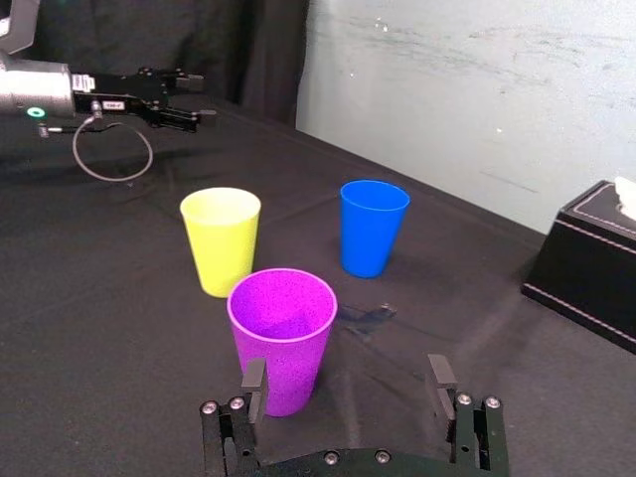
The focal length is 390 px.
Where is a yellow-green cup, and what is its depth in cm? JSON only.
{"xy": [222, 242], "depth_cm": 30.5}
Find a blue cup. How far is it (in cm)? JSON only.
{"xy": [373, 228], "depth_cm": 34.9}
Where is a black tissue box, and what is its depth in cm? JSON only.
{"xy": [591, 262], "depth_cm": 33.3}
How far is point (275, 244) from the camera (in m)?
0.425
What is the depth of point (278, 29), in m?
0.906
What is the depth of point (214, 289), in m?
0.341
